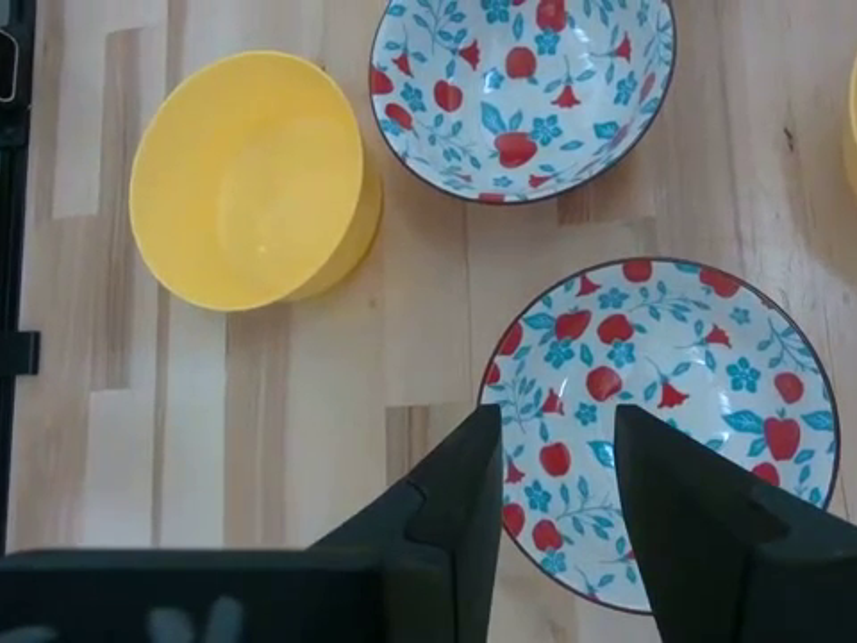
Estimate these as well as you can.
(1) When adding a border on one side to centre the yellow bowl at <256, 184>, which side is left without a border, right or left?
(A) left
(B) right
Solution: (B) right
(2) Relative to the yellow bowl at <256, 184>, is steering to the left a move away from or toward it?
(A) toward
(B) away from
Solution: (A) toward
